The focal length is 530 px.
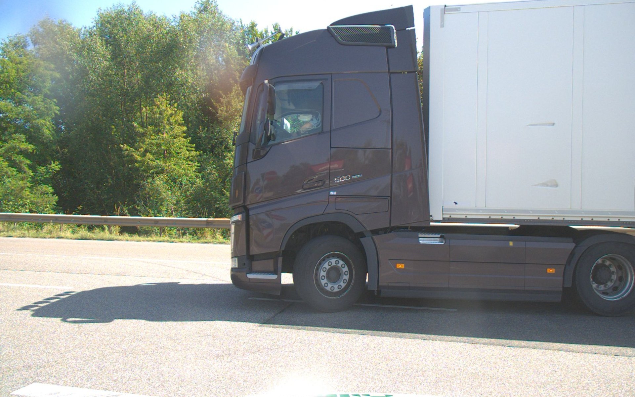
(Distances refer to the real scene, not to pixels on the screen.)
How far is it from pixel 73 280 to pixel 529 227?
26.0 feet

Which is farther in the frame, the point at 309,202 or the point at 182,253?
the point at 182,253

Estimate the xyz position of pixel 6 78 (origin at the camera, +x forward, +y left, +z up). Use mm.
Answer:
(29914, 17702, 6228)

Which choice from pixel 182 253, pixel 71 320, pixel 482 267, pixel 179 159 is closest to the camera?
pixel 71 320

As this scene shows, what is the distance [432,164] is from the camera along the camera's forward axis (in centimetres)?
713

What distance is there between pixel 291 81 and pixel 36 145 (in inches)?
1173

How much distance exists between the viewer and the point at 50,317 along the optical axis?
6712 millimetres

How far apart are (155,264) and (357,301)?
6.08 metres

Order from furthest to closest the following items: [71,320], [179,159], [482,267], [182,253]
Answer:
1. [179,159]
2. [182,253]
3. [482,267]
4. [71,320]

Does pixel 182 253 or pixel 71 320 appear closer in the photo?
pixel 71 320

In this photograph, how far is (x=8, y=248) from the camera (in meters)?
15.0

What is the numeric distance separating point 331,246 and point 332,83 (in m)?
2.06

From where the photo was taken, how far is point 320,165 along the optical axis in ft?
23.3

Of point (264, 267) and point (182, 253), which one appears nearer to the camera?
point (264, 267)

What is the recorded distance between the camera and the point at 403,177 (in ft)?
23.4

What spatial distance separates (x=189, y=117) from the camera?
1411 inches

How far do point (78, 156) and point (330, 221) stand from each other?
31675mm

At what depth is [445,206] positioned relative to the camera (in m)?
7.38

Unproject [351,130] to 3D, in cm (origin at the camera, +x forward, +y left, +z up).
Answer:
(716, -38, 83)

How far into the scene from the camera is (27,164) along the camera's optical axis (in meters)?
29.7

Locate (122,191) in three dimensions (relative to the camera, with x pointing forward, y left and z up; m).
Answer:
(36.46, 13.67, 0.28)

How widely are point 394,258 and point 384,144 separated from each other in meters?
1.45

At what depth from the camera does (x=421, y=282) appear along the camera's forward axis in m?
7.04
